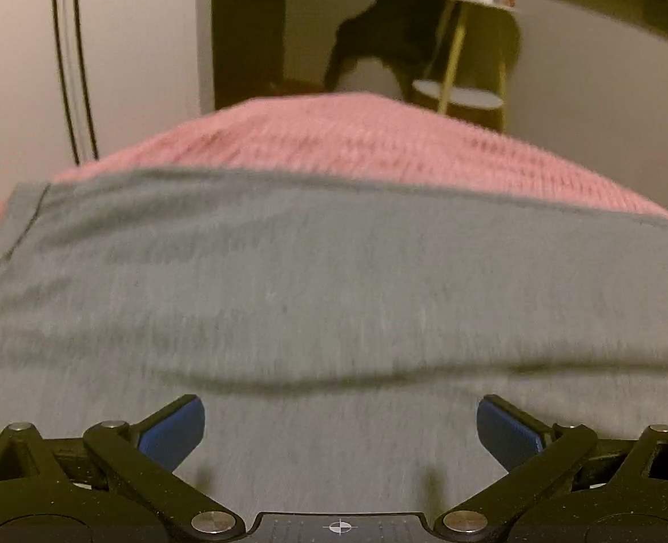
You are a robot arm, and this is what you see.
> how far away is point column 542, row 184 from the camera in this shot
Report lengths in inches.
18.4 in
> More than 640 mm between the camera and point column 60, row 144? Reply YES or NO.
YES
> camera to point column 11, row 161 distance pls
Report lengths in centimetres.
89.7 cm
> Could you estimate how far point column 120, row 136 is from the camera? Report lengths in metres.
1.162 m
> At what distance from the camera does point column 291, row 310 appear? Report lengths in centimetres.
23.4 cm
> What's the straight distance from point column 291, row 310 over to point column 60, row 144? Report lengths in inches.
45.3 in
